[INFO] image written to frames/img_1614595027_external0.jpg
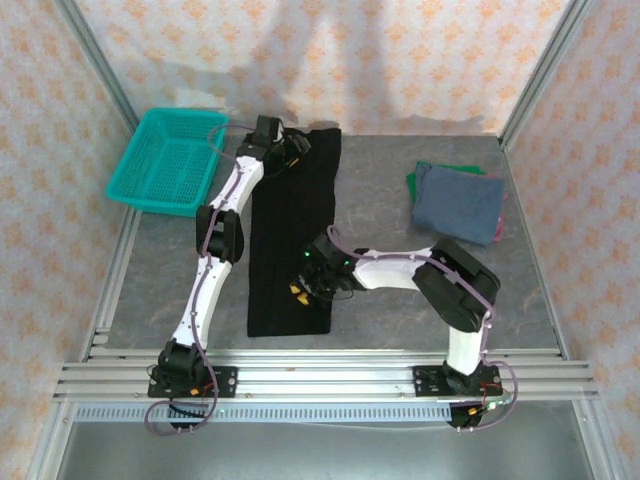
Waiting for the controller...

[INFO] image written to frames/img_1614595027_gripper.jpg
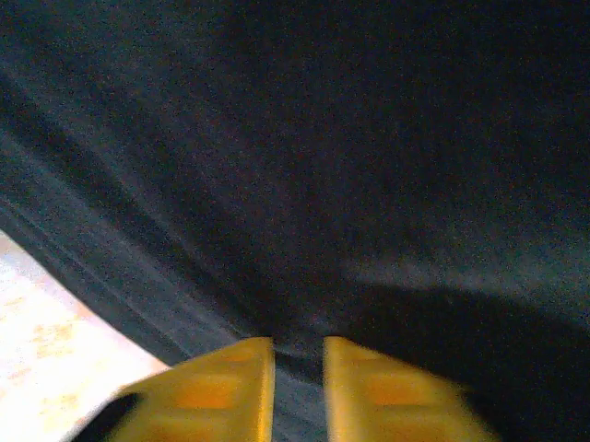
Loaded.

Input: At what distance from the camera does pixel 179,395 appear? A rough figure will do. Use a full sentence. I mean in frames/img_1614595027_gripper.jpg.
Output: From the look of it, pixel 179,395 is 65 millimeters from the camera.
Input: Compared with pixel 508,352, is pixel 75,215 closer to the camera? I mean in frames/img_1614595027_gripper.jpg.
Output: No
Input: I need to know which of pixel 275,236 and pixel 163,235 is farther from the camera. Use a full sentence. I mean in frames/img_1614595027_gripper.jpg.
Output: Between pixel 275,236 and pixel 163,235, the one lying at greater depth is pixel 163,235.
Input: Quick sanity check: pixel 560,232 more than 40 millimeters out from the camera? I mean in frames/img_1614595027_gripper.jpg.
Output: Yes
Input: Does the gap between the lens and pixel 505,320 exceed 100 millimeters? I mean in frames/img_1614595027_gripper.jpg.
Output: No
